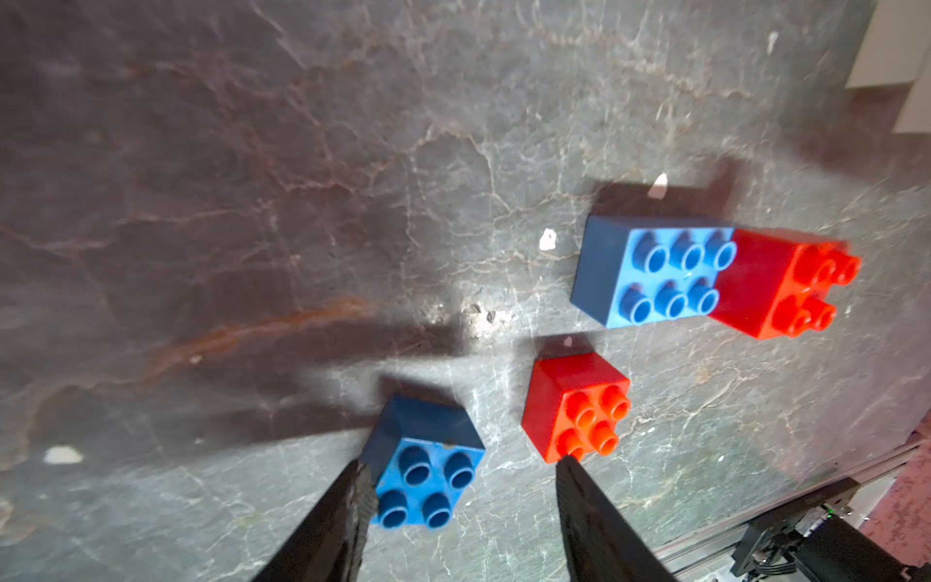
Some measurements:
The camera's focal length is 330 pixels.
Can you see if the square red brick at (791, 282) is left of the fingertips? No.
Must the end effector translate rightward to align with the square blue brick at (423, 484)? No.
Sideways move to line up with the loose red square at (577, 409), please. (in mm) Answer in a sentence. The arm's lateral step to align the jaws with the loose red square at (577, 409) is 40mm to the right.
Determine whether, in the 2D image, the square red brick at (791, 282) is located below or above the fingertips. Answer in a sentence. In the 2D image, the square red brick at (791, 282) is above the fingertips.
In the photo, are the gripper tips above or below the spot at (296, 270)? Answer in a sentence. The gripper tips appear below the spot at (296, 270) in the photo.
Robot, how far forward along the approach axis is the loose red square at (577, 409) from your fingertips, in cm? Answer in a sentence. Moving straight along its axis, the tool tip reaches the level of the loose red square at (577, 409) after 2.2cm.
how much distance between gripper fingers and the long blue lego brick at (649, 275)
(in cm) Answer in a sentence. The long blue lego brick at (649, 275) sits 8.2cm from the gripper's fingertips.
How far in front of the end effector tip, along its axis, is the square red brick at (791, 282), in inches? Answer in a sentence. Measured along the approach axis, the fingertips are short of the square red brick at (791, 282) by 1.2in.
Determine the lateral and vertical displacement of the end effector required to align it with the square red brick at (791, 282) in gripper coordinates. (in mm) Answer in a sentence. To center the square red brick at (791, 282) on the tool axis, the gripper moves 104mm to the right and 43mm up.
